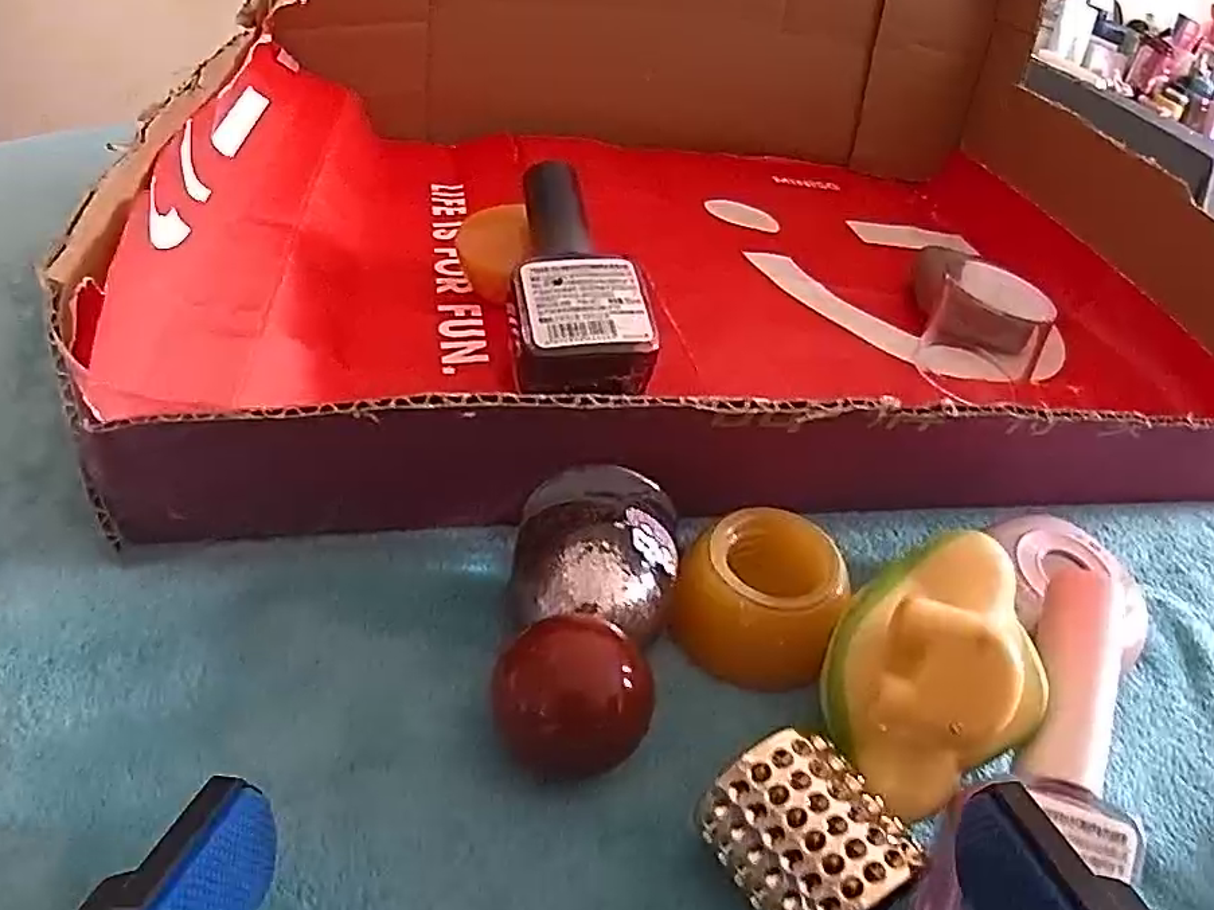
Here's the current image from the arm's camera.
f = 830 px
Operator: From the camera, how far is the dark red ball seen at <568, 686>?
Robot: 0.124 m
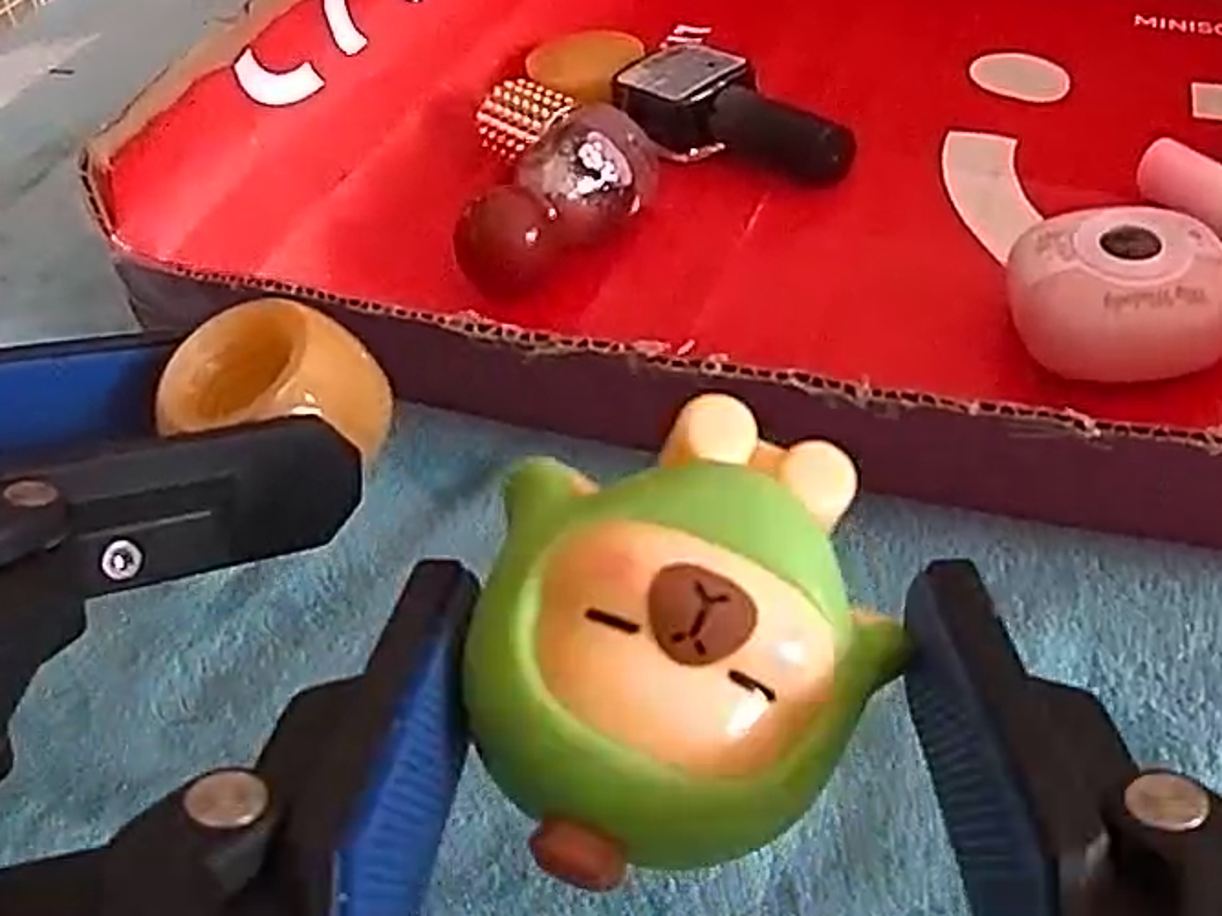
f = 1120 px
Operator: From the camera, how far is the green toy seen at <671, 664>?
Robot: 0.095 m
